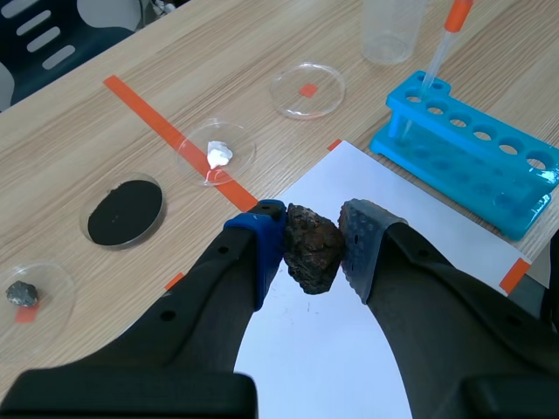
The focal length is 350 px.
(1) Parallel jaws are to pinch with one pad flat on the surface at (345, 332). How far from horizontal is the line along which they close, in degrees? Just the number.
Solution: 89
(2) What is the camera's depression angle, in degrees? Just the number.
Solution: 59
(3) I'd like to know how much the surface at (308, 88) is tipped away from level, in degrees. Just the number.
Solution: 1
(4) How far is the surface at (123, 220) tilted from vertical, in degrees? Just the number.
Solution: 88
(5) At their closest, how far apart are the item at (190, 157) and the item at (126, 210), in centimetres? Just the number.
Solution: 2.8
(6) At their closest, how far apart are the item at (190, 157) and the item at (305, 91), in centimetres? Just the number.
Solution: 4.8
